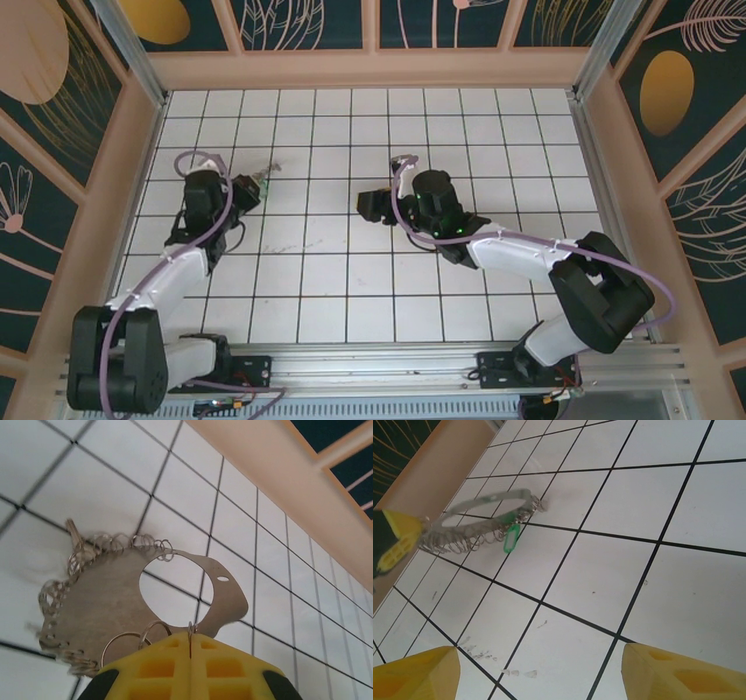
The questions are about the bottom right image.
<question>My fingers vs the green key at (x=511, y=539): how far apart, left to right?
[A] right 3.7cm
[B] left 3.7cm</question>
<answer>B</answer>
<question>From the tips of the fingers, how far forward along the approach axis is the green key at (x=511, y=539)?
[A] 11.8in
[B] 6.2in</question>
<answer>A</answer>
